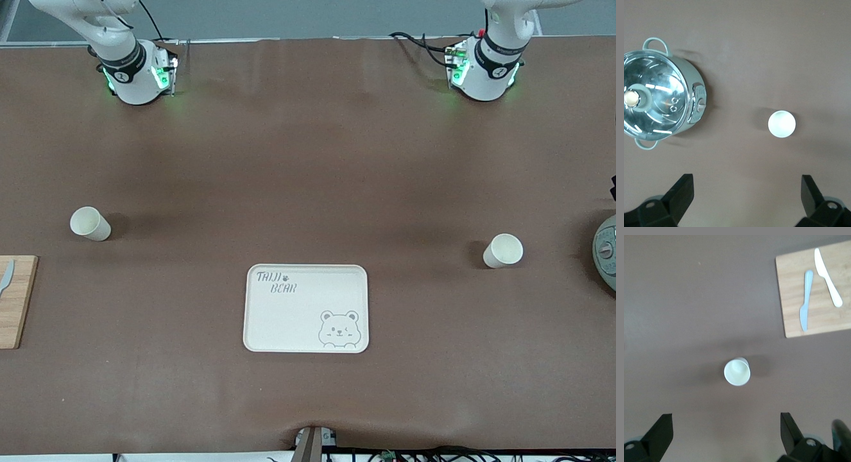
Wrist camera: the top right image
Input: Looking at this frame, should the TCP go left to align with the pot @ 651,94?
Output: Yep
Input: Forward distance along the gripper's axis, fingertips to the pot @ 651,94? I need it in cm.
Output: 30.3
